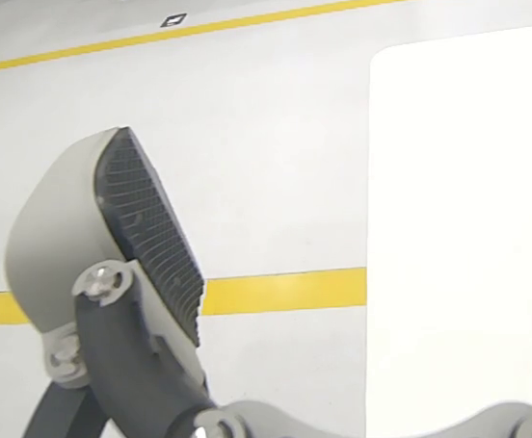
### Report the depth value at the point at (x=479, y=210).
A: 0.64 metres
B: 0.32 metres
B: 0.32 metres

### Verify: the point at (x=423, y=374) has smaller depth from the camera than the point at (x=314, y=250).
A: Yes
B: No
A: Yes

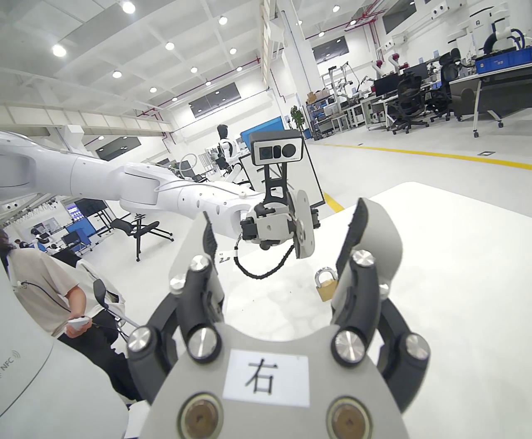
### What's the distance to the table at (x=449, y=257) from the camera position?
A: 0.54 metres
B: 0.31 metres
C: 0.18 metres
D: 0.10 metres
B: 0.31 metres

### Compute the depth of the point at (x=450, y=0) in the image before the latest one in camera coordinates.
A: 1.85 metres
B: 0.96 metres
A: 1.85 metres

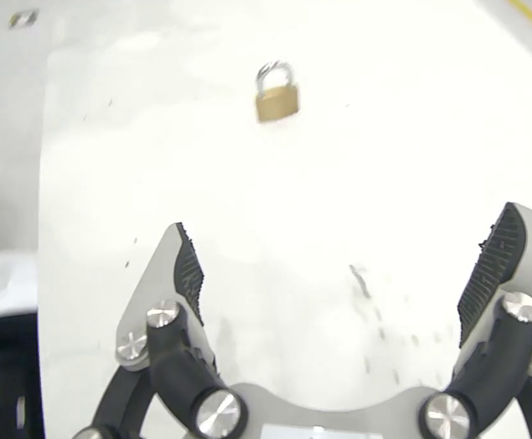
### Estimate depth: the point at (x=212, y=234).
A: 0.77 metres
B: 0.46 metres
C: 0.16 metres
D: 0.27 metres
D: 0.27 metres

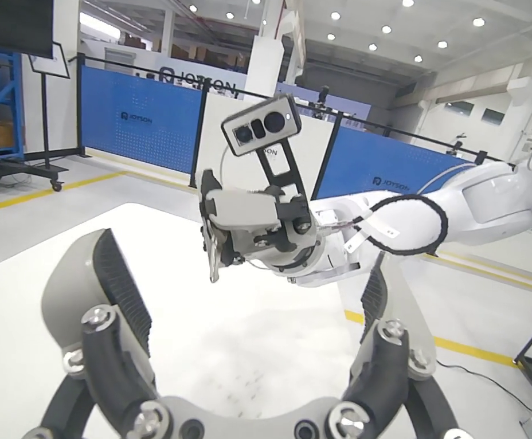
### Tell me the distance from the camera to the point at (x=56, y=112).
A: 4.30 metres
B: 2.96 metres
B: 2.96 metres

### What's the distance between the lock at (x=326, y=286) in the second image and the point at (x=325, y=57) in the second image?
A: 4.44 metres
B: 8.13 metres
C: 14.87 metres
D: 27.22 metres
B: 8.13 metres

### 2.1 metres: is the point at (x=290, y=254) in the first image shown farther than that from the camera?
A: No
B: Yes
A: No

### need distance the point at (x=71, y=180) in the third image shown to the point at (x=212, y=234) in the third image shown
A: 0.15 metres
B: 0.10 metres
A: 0.15 metres

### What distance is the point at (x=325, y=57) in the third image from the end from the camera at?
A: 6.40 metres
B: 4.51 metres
A: 6.40 metres

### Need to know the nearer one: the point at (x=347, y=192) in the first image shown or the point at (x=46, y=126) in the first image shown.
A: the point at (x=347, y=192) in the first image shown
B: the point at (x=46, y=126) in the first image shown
A: the point at (x=347, y=192) in the first image shown

